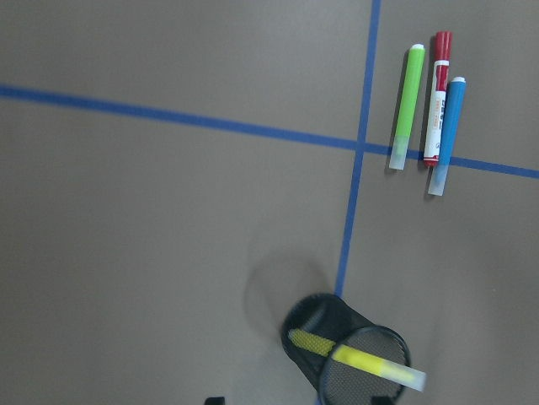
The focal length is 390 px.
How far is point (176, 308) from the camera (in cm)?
36.1
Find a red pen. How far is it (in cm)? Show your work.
Location: (442, 51)
Edges: (430, 166), (444, 31)
Span in pixels = sqrt((444 - 430)^2 + (166 - 31)^2) = 136 px
True span ≈ 14.6 cm
Distance from the camera = focal length * true span / span in pixels = 390 * 14.6 / 136 = 41.9 cm
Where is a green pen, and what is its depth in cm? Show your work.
Location: (416, 54)
Edges: (396, 169), (418, 44)
Span in pixels = sqrt((418 - 396)^2 + (169 - 44)^2) = 127 px
True span ≈ 13.3 cm
Distance from the camera = focal length * true span / span in pixels = 390 * 13.3 / 127 = 40.8 cm
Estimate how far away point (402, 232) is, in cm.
44.2
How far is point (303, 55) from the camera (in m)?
0.385
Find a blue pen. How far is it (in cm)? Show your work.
Location: (457, 86)
Edges: (435, 194), (459, 76)
Span in pixels = sqrt((459 - 435)^2 + (194 - 76)^2) = 120 px
True span ≈ 13.4 cm
Distance from the camera = focal length * true span / span in pixels = 390 * 13.4 / 120 = 43.5 cm
